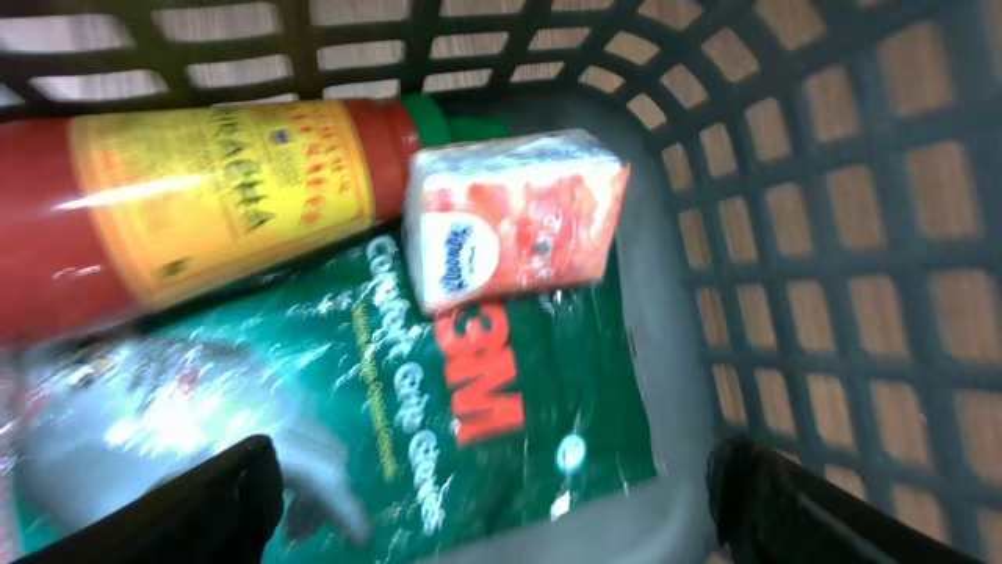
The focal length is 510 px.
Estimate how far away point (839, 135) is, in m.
0.155
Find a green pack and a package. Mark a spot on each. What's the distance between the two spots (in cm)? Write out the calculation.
Green pack: at (478, 404), depth: about 20.2 cm
Package: at (512, 202), depth: about 16.2 cm
Gap across the image: about 7.5 cm
Depth gap = 20.2 - 16.2 = 4.0 cm
Distance = sqrt(gap across the image^2 + depth gap^2) = sqrt(7.5^2 + 4.0^2) = 8.5 cm
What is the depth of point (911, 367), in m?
0.152
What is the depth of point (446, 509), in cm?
19.8
